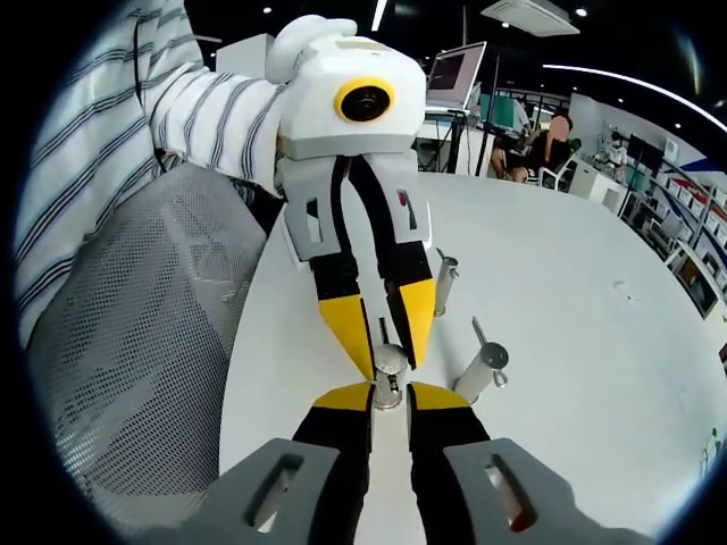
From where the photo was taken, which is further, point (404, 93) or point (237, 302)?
point (237, 302)

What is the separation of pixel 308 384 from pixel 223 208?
25.0 centimetres

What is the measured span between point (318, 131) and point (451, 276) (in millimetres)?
148

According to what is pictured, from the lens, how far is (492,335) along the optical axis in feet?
0.70

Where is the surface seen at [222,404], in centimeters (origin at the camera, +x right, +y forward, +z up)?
(-15.7, 17.9, -12.7)

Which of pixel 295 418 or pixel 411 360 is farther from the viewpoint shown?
pixel 295 418

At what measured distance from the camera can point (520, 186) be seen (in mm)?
582

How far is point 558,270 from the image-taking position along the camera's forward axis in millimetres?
296

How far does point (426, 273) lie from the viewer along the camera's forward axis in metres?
0.13

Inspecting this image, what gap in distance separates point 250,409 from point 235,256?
0.20 metres

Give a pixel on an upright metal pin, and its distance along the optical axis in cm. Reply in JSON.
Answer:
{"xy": [389, 361], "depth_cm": 12.3}

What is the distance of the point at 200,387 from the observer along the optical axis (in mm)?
164

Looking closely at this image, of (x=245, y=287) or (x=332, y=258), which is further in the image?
(x=245, y=287)

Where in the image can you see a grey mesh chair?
[126,308]

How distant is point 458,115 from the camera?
1.673ft

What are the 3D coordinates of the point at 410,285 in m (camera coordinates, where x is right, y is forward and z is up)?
(0.016, 0.124, -0.004)

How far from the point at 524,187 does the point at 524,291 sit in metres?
0.49

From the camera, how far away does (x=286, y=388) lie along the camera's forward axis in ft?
0.55

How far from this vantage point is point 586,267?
0.31 metres
